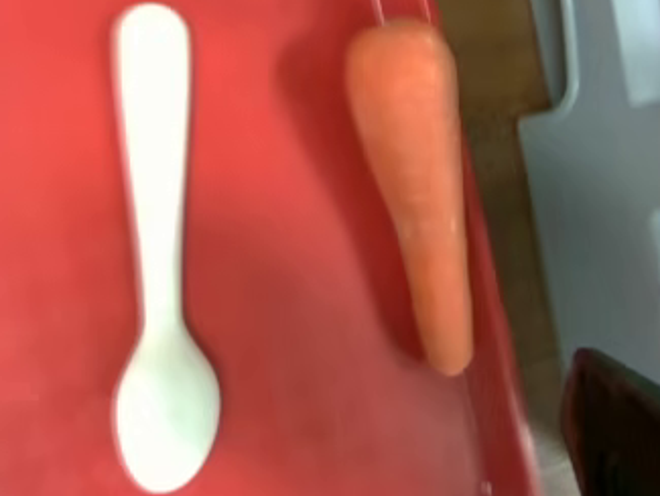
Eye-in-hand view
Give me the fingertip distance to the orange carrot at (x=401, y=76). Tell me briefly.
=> 0.139 m from the fingertips.
